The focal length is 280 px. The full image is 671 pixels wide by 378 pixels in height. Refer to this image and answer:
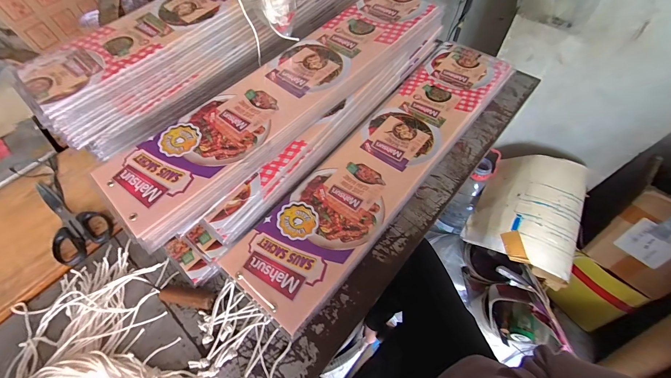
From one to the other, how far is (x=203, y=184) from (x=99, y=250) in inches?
8.90

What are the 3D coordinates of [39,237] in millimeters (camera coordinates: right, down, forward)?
(-431, 70, 414)

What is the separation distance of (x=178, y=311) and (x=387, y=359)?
0.420 metres

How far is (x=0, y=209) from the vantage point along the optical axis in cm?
44.8

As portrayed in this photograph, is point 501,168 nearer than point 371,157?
No

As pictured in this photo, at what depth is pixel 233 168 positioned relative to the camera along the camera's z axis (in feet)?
1.126

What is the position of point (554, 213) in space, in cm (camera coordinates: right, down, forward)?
(59.6, 6.8, 77.5)

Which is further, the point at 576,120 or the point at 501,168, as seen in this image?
the point at 501,168

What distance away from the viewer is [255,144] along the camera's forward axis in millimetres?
357

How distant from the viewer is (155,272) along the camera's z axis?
0.388 metres

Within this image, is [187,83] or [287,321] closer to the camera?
[287,321]

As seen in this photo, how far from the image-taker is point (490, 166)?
91.4 centimetres

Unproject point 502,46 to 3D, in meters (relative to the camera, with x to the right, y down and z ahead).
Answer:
(0.476, -0.405, 0.812)

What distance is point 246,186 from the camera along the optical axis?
367 mm

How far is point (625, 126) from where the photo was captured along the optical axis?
0.630m

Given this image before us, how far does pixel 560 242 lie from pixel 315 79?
78.4 centimetres

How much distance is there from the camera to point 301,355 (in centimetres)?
32.9

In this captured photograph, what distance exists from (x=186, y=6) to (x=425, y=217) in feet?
1.574

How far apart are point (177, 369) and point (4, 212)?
394 millimetres

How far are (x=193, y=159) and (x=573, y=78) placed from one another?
2.684 ft

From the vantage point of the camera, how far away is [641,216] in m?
0.691

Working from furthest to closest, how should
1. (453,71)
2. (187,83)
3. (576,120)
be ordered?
1. (576,120)
2. (453,71)
3. (187,83)

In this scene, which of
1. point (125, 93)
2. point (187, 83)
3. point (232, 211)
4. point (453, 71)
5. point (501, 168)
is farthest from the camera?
point (501, 168)
